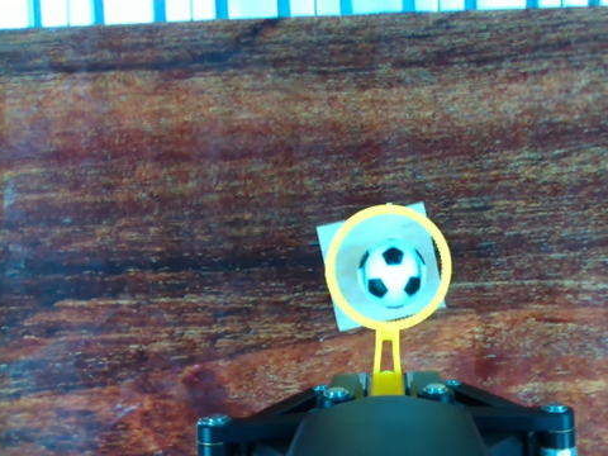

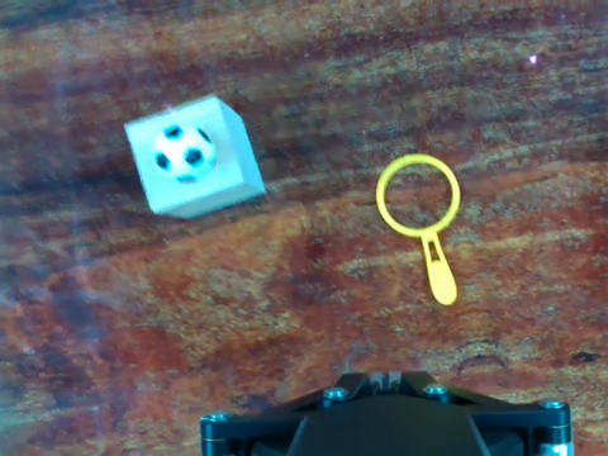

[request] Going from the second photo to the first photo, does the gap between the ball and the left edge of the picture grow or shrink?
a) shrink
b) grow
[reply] b
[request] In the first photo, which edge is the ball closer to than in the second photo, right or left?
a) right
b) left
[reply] a
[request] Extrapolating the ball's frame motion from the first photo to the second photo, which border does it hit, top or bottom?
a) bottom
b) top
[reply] b
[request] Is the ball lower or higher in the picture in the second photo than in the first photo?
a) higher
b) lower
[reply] a
